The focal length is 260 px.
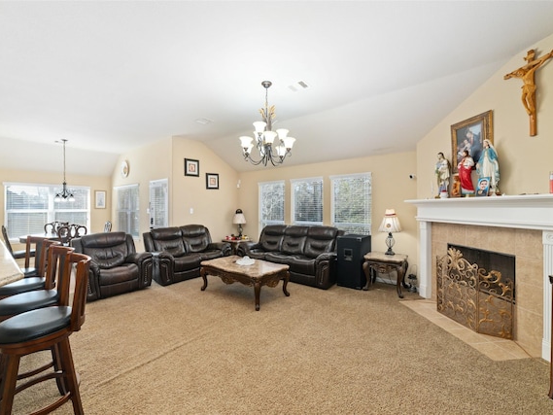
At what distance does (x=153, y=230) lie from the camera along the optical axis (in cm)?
524

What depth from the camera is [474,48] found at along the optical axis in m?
2.58

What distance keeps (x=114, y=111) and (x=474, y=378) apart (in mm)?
5629

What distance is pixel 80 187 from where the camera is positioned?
7.59 meters

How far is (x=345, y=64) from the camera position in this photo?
285 cm

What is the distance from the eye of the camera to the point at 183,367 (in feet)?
7.41

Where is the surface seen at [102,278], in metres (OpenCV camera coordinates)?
(-2.67, 1.09, 3.97)

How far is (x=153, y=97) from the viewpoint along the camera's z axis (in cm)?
376

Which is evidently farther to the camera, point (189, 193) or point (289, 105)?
point (189, 193)

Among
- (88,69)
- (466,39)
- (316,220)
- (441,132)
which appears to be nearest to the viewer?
(466,39)

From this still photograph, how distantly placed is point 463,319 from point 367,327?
3.85ft

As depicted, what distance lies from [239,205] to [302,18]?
5.55 meters

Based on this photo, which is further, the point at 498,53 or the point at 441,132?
the point at 441,132

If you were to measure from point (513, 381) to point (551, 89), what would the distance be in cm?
259

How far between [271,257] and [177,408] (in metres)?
3.42

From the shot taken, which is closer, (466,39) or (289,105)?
(466,39)

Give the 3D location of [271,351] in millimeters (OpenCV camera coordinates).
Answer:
(-49, 1394, 2515)

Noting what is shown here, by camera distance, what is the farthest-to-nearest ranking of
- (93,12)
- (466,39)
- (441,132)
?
(441,132) > (466,39) > (93,12)

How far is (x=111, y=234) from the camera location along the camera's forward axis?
15.5ft

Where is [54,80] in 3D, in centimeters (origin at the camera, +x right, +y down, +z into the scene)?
(-274, -157, 320)

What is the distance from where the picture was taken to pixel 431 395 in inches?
75.8

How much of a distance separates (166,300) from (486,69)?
201 inches

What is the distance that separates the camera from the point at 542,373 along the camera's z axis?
85.4 inches
